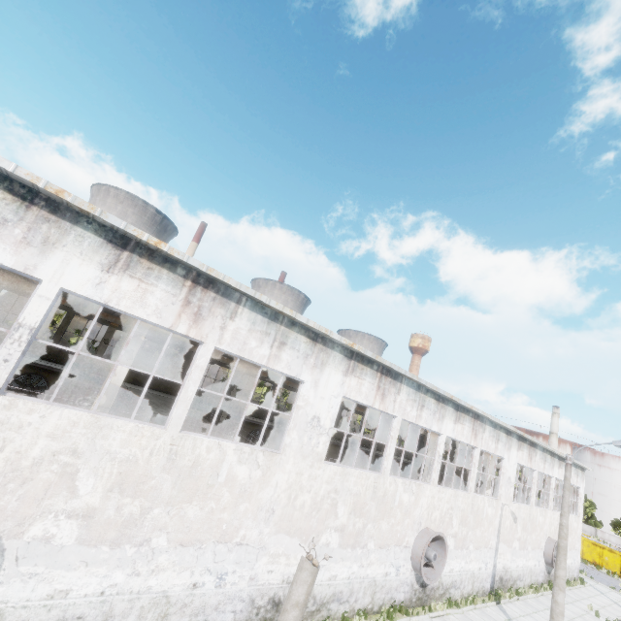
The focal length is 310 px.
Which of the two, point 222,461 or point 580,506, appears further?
point 580,506

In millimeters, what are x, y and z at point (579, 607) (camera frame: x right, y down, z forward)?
(19065, 21057, 21984)

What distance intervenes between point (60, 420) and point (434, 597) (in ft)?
62.1

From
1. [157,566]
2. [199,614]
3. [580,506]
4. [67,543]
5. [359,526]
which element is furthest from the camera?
[580,506]

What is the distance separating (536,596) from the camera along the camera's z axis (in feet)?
70.0

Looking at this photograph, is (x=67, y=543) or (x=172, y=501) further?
(x=172, y=501)

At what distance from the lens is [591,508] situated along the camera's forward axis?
52094mm

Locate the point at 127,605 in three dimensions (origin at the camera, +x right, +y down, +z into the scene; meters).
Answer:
(-4.71, 7.61, 8.00)

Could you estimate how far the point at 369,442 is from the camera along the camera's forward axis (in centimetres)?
3916

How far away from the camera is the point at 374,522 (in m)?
13.4

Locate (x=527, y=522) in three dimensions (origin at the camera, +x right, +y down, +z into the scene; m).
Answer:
(15.85, 15.49, 22.69)

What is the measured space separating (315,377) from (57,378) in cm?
2025

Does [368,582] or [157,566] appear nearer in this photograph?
[157,566]

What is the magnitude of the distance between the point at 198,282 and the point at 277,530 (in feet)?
28.8

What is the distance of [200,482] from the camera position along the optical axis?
9195mm

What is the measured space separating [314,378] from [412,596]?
12.2m

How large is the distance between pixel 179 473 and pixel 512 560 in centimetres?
2457

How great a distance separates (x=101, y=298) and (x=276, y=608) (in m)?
11.5

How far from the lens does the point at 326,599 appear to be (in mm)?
11727

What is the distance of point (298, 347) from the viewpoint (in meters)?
11.5

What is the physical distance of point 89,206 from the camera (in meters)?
7.53

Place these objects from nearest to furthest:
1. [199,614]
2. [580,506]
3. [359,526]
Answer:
[199,614]
[359,526]
[580,506]

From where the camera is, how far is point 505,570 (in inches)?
800
